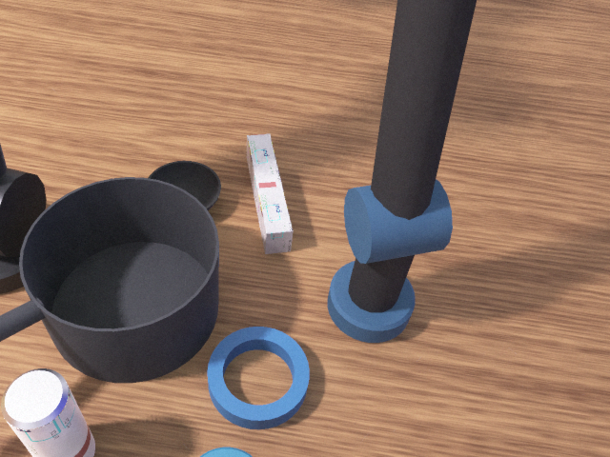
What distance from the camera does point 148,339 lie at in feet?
1.893

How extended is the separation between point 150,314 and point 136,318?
1.6cm

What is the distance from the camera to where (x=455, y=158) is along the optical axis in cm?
91.4

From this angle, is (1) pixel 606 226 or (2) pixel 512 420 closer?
(2) pixel 512 420

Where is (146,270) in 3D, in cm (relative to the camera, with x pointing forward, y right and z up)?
(72.9, -19.4, -5.2)

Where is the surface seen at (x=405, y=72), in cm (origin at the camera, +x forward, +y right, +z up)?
(47.5, 7.9, 12.2)

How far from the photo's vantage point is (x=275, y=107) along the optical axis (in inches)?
37.63

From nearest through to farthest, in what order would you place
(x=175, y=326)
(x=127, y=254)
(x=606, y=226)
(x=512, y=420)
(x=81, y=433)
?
(x=81, y=433), (x=175, y=326), (x=512, y=420), (x=127, y=254), (x=606, y=226)

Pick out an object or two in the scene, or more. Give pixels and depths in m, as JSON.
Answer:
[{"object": "box", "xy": [269, 194], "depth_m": 0.775}, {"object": "pot", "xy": [104, 283], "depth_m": 0.712}, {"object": "can", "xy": [47, 415], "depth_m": 0.475}]

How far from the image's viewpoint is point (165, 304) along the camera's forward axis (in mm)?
701

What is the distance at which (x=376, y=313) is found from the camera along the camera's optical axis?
2.241ft

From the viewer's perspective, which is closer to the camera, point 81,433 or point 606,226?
point 81,433

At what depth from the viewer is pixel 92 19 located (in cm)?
107.0

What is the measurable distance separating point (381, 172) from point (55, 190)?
1.579 ft

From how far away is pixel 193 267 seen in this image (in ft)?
2.423

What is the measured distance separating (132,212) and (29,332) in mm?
178

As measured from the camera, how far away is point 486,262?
0.791 meters

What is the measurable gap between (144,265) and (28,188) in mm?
161
